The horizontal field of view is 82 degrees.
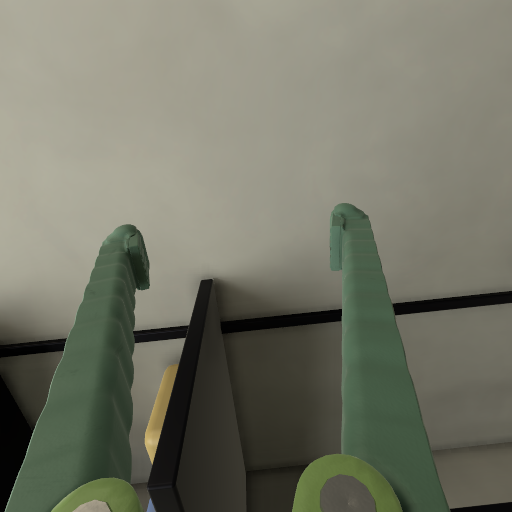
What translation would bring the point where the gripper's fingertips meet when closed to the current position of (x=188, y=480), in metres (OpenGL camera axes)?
(-0.064, -0.274, -0.110)

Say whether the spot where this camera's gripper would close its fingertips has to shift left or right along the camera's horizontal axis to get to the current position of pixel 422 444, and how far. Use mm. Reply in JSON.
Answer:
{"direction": "right", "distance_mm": 49}

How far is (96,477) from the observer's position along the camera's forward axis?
0.06 m

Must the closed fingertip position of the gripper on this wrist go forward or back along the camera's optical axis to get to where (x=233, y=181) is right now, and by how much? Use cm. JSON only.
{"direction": "forward", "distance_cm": 39.4}

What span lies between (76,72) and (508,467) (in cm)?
156.9

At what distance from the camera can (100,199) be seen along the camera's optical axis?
62.8 cm

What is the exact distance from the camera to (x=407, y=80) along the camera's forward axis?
569mm

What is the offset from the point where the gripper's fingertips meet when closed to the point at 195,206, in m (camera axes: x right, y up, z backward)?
(-0.118, 0.094, -0.411)

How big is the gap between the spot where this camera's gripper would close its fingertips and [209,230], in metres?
0.45

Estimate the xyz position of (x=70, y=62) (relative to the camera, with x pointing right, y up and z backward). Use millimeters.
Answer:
(-333, 348, -531)

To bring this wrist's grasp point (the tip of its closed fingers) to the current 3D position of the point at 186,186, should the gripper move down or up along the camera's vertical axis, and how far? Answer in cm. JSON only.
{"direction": "up", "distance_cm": 13.3}

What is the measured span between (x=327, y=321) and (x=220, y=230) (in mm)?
360

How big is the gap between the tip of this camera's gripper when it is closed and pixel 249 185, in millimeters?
422

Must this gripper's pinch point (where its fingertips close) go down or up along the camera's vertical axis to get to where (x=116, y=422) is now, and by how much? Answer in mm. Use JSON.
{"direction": "down", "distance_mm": 60}

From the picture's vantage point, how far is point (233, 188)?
0.63 metres

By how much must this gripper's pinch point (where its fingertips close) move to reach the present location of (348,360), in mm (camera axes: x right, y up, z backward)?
(42, -46, 143)

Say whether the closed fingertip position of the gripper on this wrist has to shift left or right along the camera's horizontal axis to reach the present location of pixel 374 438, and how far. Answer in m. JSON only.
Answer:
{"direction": "right", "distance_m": 0.040}

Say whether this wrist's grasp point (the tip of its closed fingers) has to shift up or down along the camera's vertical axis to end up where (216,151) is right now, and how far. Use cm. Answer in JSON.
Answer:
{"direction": "up", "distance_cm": 19.9}

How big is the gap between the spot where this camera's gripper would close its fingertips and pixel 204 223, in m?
0.44

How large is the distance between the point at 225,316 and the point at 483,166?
679mm
